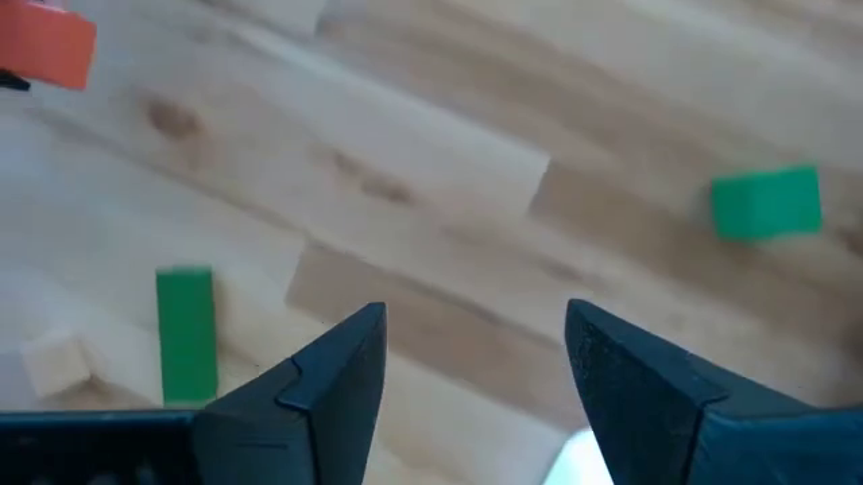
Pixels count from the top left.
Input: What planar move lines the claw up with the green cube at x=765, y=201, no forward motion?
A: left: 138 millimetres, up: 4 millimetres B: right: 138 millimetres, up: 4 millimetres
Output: B: right: 138 millimetres, up: 4 millimetres
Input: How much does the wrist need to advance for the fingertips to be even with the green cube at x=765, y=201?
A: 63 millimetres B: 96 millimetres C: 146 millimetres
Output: B: 96 millimetres
